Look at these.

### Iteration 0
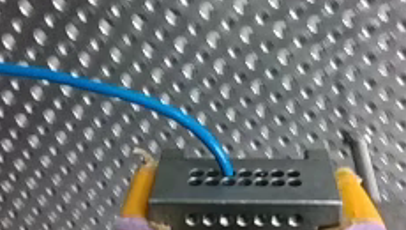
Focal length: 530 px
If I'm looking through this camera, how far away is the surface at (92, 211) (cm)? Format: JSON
{"estimate_cm": 43}
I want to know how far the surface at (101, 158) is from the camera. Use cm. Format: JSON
{"estimate_cm": 39}

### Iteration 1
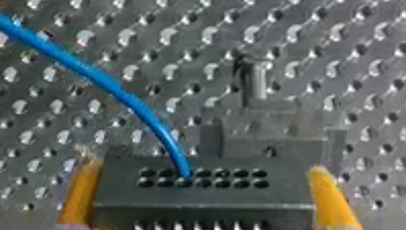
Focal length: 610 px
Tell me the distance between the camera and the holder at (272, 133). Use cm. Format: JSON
{"estimate_cm": 17}

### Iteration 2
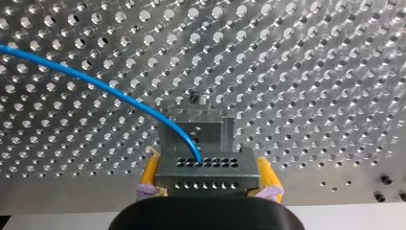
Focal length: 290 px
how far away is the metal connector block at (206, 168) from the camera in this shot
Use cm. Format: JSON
{"estimate_cm": 12}

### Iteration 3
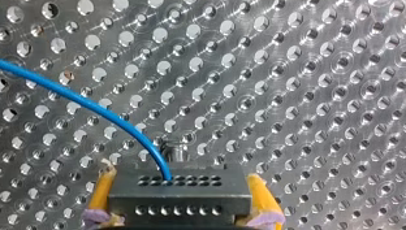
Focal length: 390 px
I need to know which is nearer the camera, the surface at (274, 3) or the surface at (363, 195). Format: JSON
{"estimate": "surface at (274, 3)"}

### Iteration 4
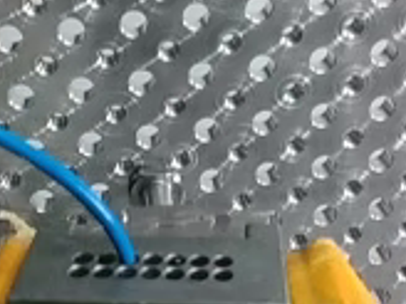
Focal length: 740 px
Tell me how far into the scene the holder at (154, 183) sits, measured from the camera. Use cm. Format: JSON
{"estimate_cm": 25}
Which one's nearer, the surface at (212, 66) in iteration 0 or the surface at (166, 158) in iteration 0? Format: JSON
{"estimate": "surface at (166, 158) in iteration 0"}

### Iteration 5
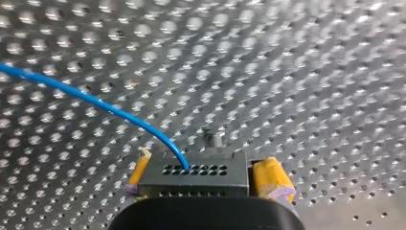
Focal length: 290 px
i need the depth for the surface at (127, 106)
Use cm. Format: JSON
{"estimate_cm": 25}
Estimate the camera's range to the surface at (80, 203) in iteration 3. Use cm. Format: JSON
{"estimate_cm": 28}
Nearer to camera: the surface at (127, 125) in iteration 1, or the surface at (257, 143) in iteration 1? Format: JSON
{"estimate": "surface at (257, 143) in iteration 1"}
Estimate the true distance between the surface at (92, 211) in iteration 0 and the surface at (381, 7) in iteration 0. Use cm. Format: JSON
{"estimate_cm": 27}
